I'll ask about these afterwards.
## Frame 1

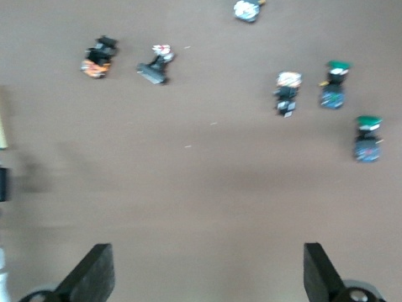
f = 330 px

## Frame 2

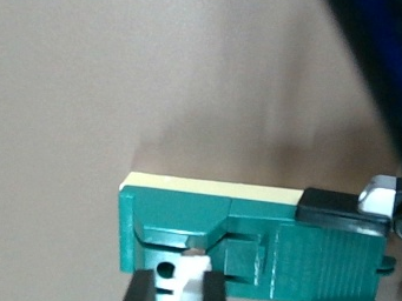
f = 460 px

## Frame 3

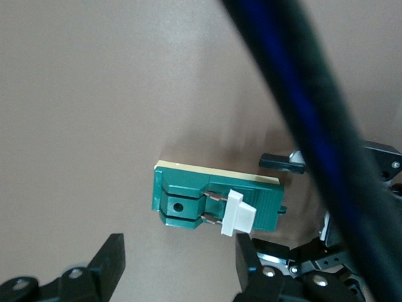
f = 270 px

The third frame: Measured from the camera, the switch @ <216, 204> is 23.8 cm away.
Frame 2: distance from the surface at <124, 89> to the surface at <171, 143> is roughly 3.3 cm
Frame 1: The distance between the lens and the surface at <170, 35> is 57.7 cm.
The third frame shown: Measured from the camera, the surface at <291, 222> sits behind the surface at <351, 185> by 10.9 cm.
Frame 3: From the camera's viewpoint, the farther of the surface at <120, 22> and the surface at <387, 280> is the surface at <120, 22>.
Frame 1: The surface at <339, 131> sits 56.3 cm from the camera.
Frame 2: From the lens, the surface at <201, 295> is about 16.2 cm away.
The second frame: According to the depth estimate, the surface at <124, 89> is 21.1 cm from the camera.
